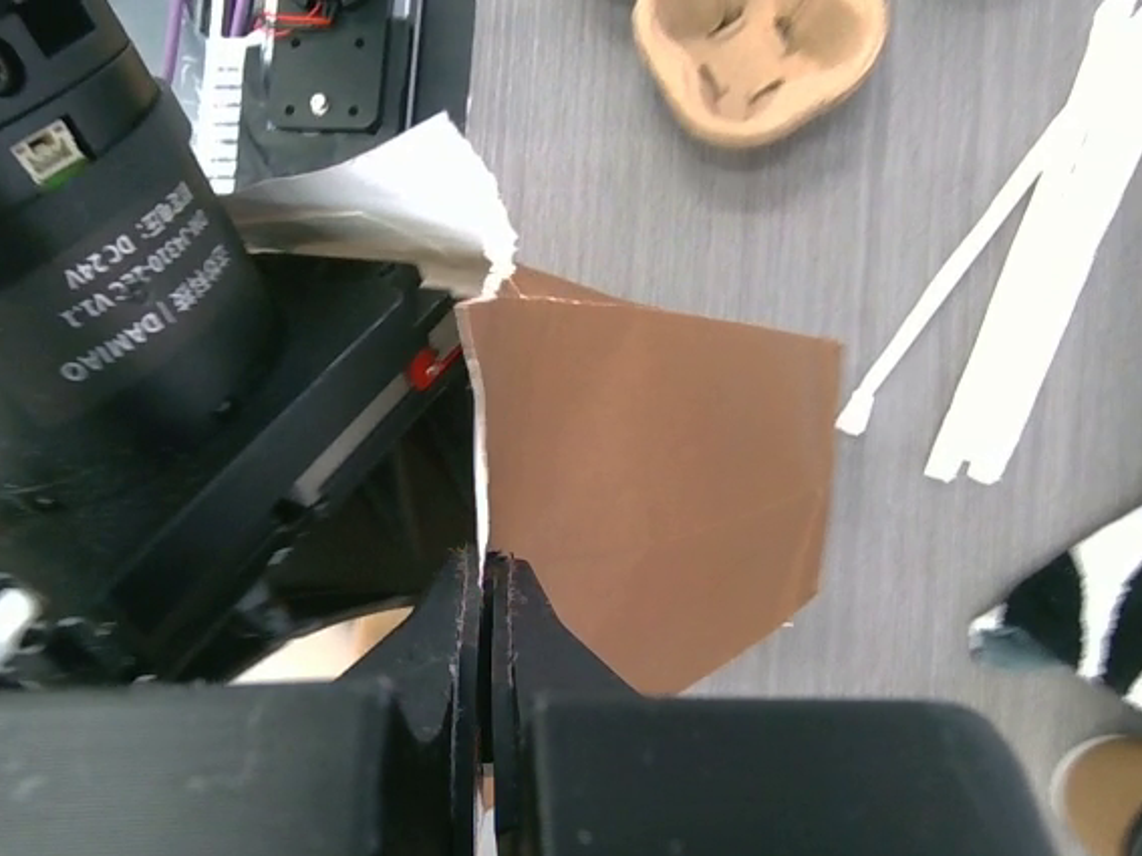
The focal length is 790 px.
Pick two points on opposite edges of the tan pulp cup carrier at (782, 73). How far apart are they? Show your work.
Real size ~ 10.1 cm
Endpoints: (653, 73), (869, 73)
Size in the image = 869 - 653 = 216 px
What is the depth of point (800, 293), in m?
0.427
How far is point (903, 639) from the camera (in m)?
0.420
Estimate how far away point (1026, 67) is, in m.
0.407
